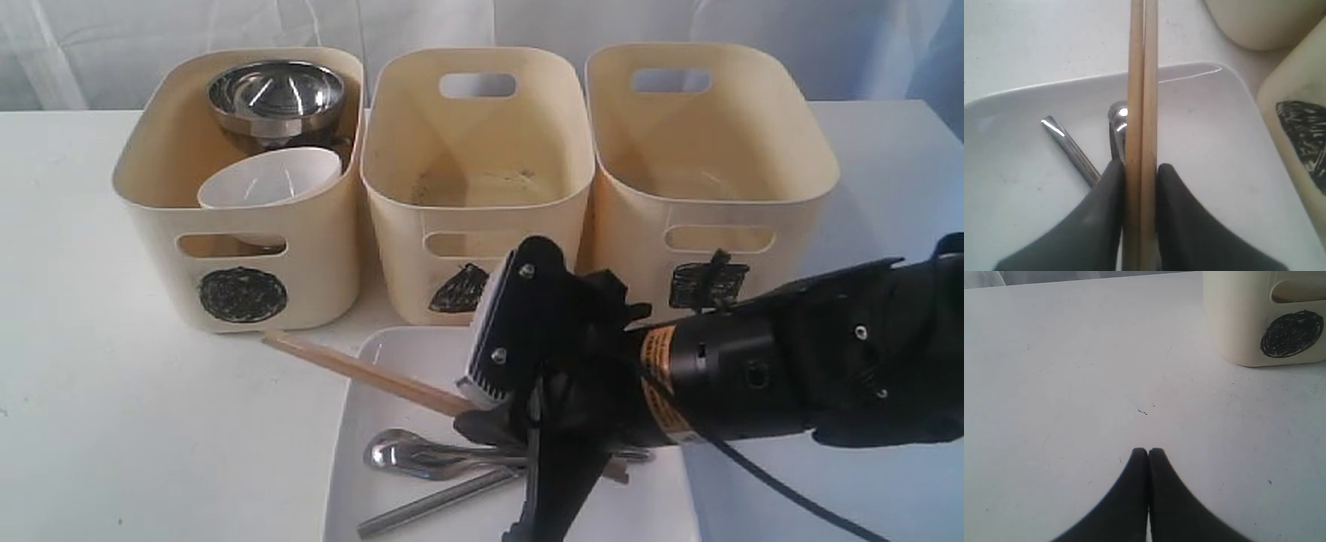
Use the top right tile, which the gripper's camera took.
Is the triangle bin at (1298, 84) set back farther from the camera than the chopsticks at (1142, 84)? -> yes
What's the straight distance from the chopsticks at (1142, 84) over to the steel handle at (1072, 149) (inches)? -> 4.0 inches
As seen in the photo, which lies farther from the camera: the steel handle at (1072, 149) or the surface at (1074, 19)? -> the surface at (1074, 19)
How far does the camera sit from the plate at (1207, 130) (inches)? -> 9.1 inches
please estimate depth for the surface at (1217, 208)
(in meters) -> 0.205 meters
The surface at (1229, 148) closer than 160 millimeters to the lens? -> no
